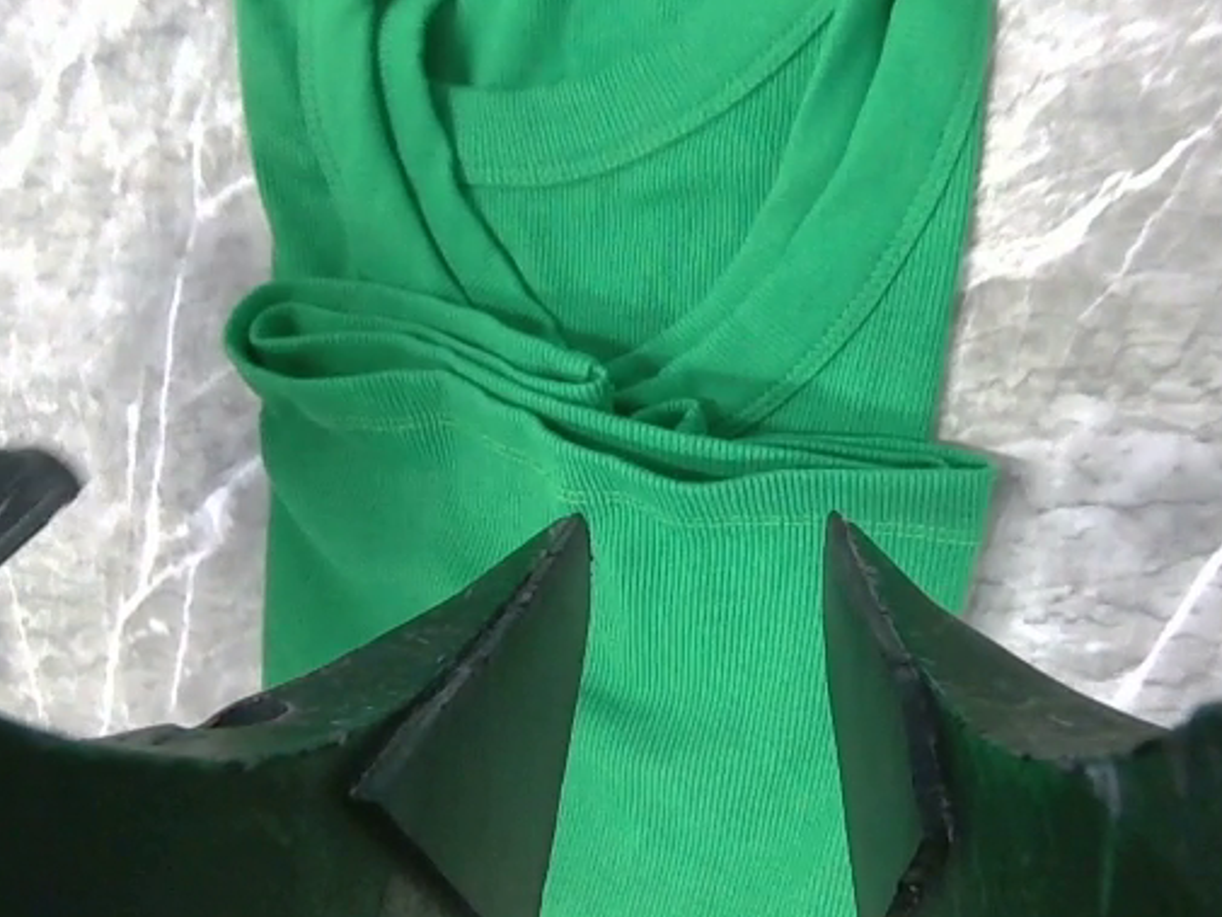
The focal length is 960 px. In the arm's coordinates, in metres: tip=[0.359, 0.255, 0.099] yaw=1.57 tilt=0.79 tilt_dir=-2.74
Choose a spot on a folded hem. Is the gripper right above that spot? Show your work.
Folded hem: at (671, 458)
Going straight down, the gripper lands at: (821, 467)
Error right in the picture: about -0.032 m
Error up in the picture: about 0.001 m
Picture right, in the arm's axes = (cos(yaw), sin(yaw)) = (cos(1.57), sin(1.57)) = (0.001, 1.000)
Picture up, in the arm's axes = (-sin(yaw), cos(yaw)) = (-1.000, 0.001)
Move = error right * picture right + error up * picture up = -0.032 * (0.001, 1.000) + 0.001 * (-1.000, 0.001) = (-0.001, -0.032) m
New position = tip + move = (0.359, 0.255) + (-0.001, -0.032) = (0.358, 0.223) m
Distance to move = sqrt((-0.001)^2 + (-0.032)^2) = 0.032 m
Lined up (within 0.02 m)? 0.032 >= 0.02, so no
